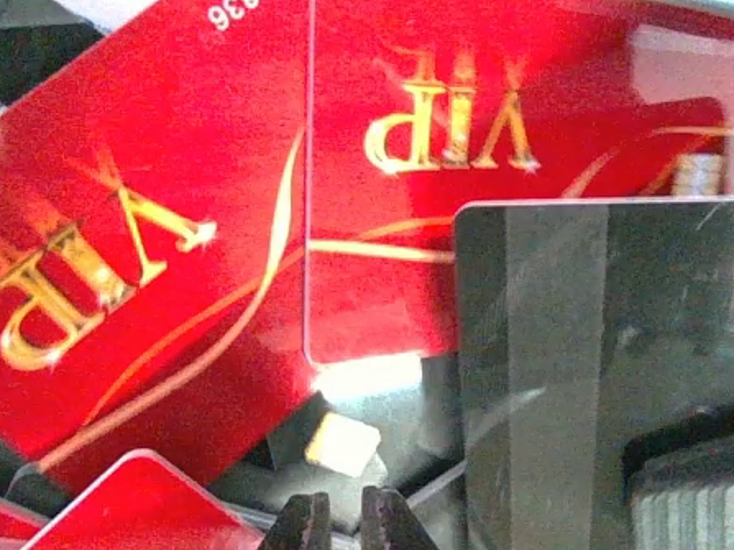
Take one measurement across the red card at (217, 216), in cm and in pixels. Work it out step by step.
Physical size ~ 4.5 cm
Edge pixels: (94, 49), (299, 328)
Apparent size = sqrt((299 - 94)**2 + (328 - 49)**2) = 346 px
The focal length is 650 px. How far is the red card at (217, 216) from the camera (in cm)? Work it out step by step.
Depth = focal length * physical size / apparent size = 650 * 4.5 / 346 = 8.5 cm
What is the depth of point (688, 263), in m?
0.09
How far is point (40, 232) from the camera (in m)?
0.08
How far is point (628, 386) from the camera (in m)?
0.10
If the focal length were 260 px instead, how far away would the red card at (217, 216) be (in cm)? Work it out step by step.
Depth = focal length * physical size / apparent size = 260 * 4.5 / 346 = 3.4 cm
